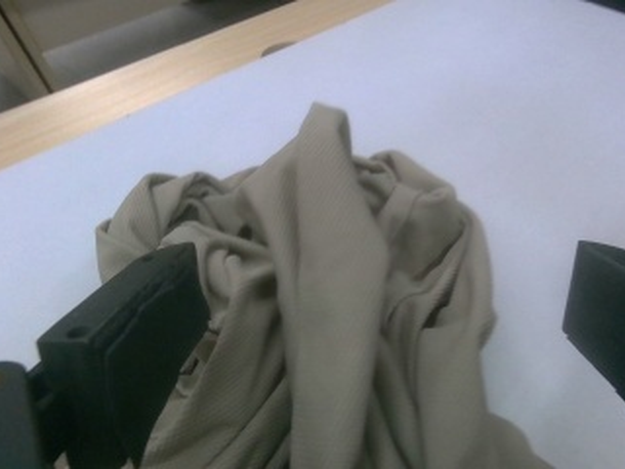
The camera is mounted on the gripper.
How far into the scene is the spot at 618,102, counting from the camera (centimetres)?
29 cm

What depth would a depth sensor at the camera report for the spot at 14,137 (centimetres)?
32 cm

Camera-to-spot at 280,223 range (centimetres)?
12 cm

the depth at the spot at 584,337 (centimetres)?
8 cm

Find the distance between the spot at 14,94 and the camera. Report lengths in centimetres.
124 cm

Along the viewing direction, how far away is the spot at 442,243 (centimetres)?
14 cm

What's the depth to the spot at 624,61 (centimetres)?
32 cm

